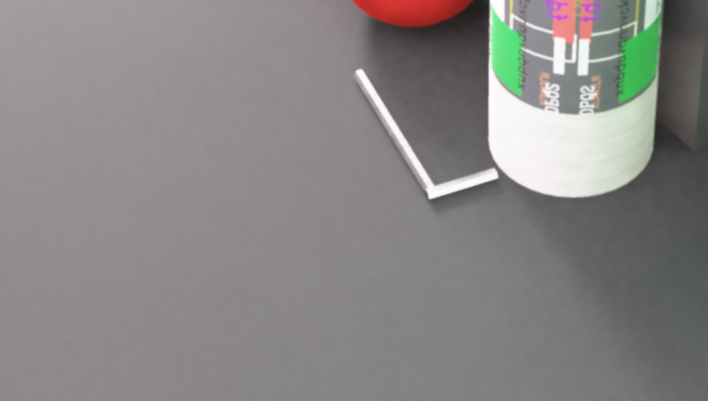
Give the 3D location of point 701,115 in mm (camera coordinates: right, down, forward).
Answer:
(125, -30, 909)

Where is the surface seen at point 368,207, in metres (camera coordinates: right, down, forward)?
(0.005, 0.003, 0.905)

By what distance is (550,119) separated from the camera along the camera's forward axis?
0.881 meters

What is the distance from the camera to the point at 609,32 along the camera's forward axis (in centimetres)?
85.2

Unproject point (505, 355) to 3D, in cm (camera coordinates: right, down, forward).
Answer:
(5.1, 5.2, 85.2)

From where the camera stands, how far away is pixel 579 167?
35.24 inches

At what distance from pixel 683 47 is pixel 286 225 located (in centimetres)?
15.4

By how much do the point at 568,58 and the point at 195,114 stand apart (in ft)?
0.514

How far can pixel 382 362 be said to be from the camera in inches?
33.52

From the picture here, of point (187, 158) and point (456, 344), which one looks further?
point (187, 158)

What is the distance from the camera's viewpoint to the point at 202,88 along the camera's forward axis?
95.3cm

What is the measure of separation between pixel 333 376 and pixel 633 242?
121 mm

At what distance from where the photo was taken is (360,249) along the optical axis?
2.920ft

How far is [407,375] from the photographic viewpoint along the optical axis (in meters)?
0.847

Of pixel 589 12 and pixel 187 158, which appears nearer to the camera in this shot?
pixel 589 12

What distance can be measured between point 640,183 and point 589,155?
2.9 centimetres

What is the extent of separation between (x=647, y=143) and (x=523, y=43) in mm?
73

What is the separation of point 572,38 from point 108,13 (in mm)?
216

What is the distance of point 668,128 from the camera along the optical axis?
0.929m

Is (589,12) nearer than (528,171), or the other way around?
(589,12)

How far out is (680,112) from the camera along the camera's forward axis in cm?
91.7
